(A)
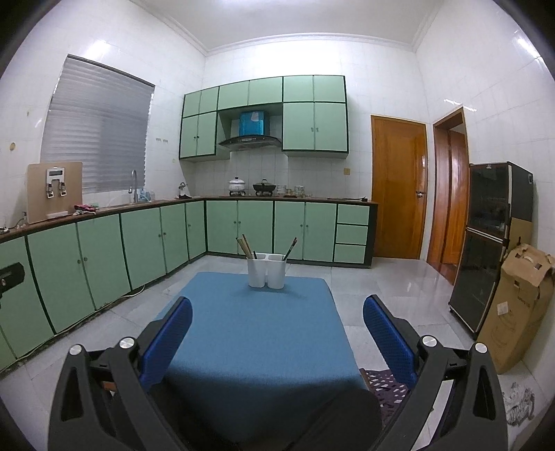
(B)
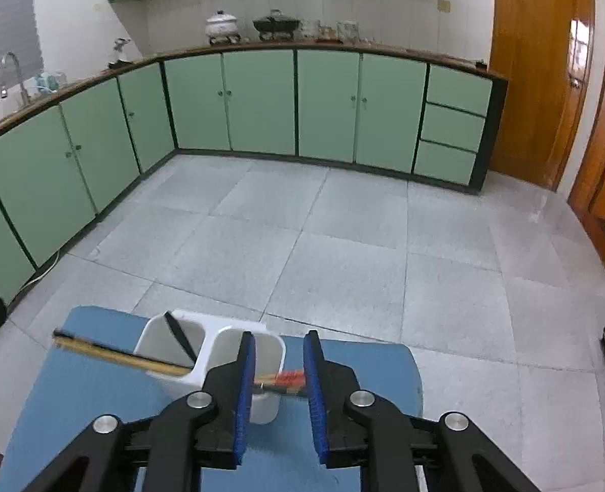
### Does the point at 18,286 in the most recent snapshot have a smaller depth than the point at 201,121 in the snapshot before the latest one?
yep

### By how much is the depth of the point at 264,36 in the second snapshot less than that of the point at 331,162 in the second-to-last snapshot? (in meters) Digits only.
1.0

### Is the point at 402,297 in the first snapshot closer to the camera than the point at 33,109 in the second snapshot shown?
nope

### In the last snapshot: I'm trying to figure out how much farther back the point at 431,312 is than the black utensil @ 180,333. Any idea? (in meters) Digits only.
0.8

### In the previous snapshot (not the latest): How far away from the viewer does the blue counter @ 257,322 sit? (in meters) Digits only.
0.6

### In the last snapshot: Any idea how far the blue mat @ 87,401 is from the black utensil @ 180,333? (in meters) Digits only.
0.2

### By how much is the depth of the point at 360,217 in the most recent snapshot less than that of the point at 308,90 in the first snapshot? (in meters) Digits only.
0.6

